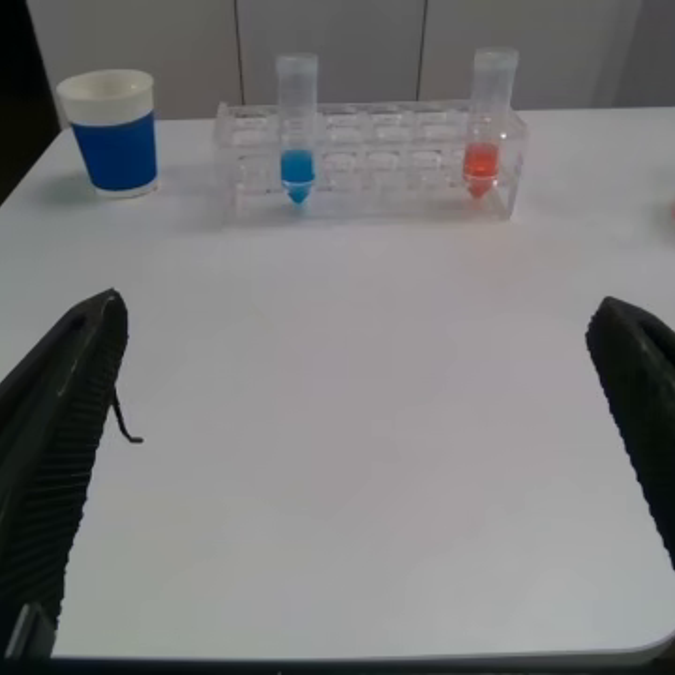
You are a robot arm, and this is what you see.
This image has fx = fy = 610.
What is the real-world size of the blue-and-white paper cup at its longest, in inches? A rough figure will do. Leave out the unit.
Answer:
4
